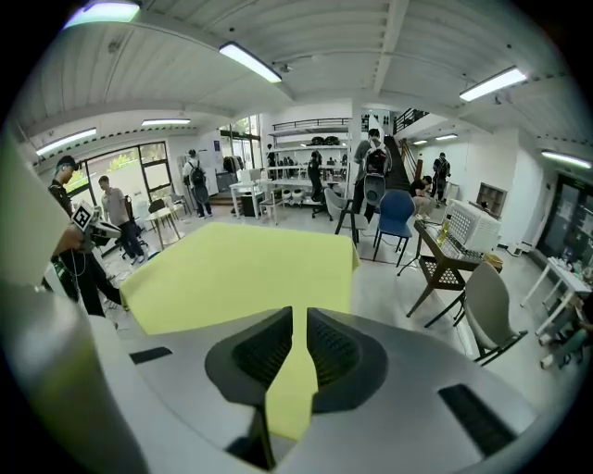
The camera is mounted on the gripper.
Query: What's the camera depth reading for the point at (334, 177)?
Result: 362 cm
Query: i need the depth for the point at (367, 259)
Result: 192 cm
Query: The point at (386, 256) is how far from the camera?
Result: 195 cm
